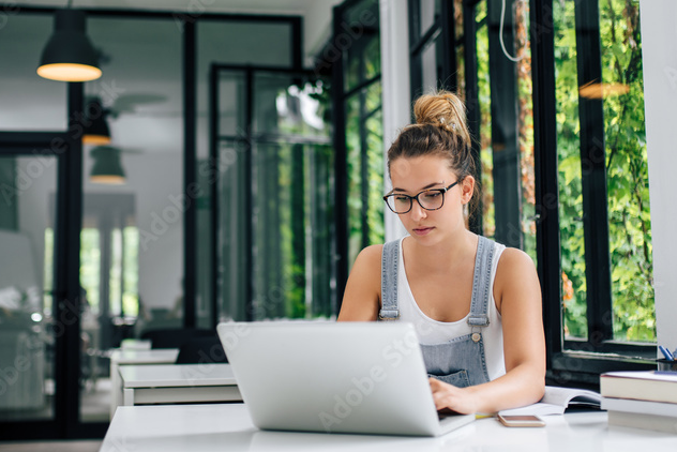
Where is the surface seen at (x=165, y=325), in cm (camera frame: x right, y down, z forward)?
(-126, 72, 618)

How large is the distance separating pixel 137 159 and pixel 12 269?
1.19m

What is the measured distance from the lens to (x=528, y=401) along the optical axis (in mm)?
1478

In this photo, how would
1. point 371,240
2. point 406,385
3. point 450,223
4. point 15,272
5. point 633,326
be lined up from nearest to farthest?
1. point 406,385
2. point 450,223
3. point 633,326
4. point 371,240
5. point 15,272

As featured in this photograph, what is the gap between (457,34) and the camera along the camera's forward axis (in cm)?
353

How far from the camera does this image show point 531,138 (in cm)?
286

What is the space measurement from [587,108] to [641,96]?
12.7 inches

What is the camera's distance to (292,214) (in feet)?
19.4

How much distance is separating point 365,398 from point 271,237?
4848mm

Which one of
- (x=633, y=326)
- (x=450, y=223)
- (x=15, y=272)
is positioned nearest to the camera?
(x=450, y=223)

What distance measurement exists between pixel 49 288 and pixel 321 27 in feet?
8.88

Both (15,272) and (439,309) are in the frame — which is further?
(15,272)

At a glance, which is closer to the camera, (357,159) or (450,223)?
(450,223)

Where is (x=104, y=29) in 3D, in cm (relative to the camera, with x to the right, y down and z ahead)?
(-176, -148, 626)

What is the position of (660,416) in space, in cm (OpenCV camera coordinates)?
(46, 27, 127)

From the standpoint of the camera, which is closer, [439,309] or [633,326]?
[439,309]

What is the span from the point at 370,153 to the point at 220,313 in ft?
6.27

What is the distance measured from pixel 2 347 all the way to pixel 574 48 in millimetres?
4822

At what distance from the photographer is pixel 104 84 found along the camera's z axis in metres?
6.20

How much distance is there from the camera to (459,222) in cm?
177

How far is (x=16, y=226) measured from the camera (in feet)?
19.8

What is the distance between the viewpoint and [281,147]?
5.97 metres

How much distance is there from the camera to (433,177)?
68.1 inches
